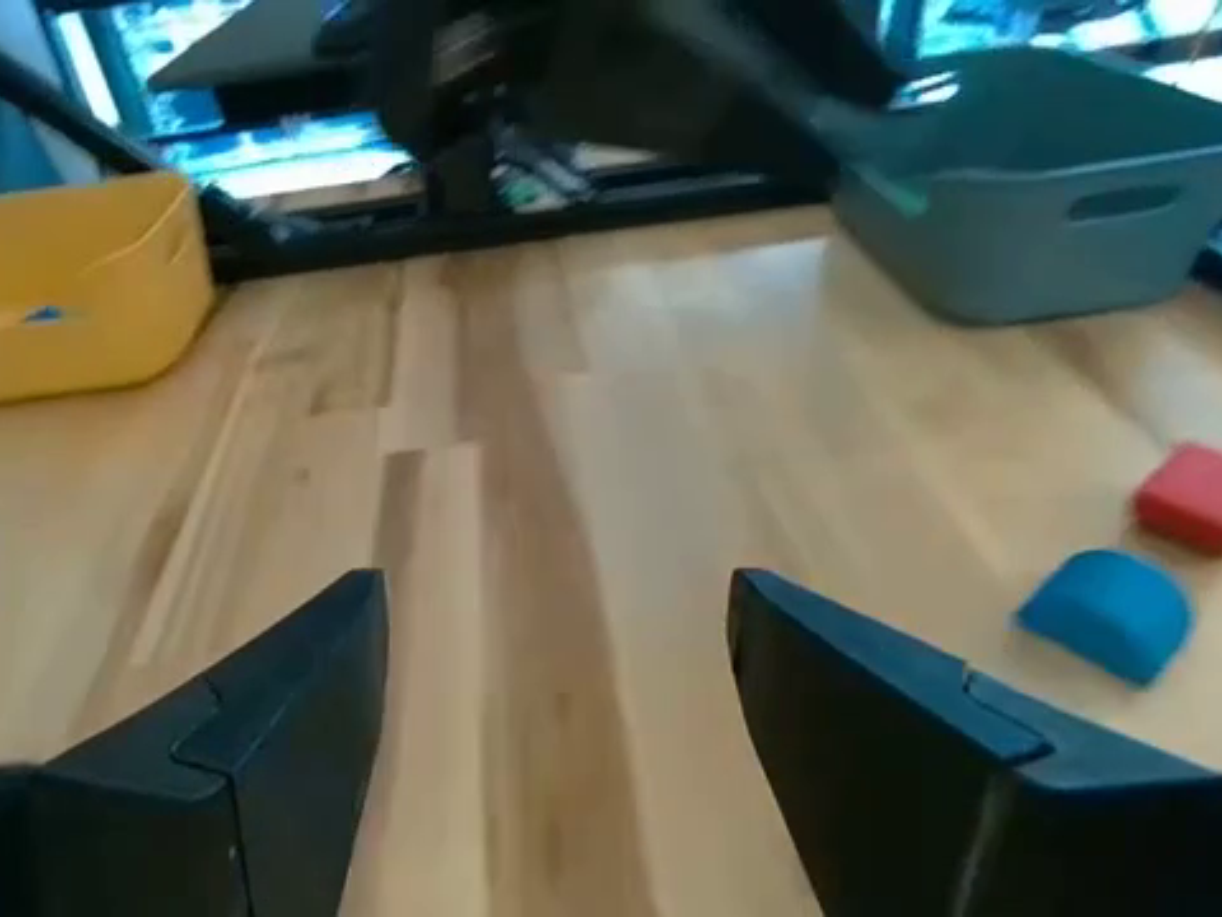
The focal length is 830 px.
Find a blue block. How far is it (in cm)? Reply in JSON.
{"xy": [1111, 607], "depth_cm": 24.4}
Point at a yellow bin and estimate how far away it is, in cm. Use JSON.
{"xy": [42, 296], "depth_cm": 54.7}
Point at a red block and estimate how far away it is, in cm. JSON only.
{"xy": [1205, 495], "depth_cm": 27.0}
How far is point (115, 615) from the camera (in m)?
0.323
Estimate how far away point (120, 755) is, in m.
0.061
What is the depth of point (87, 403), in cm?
46.2
